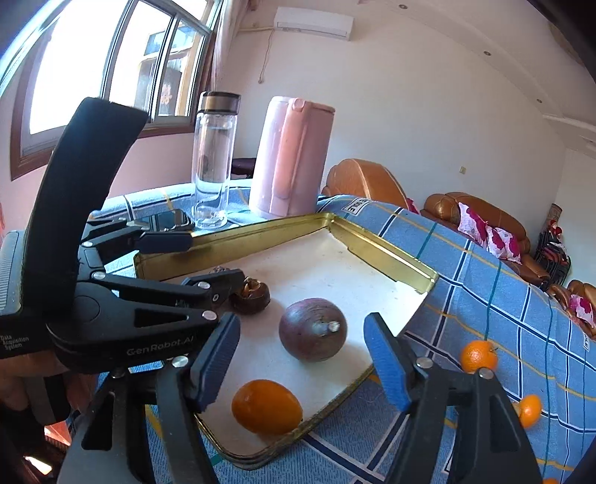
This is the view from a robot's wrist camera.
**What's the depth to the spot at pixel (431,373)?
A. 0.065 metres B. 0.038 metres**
A

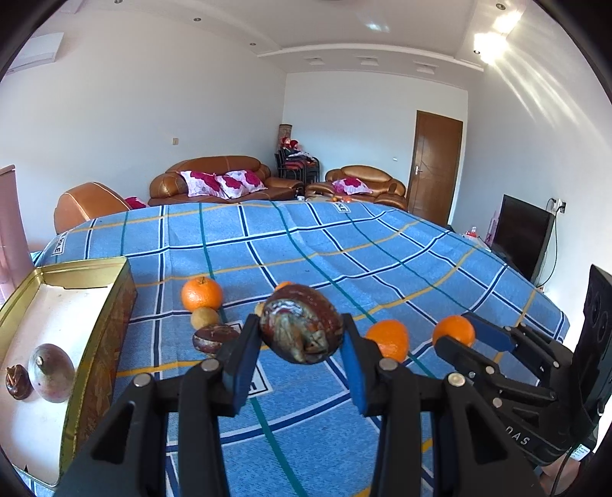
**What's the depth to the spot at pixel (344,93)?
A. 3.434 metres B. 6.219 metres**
A

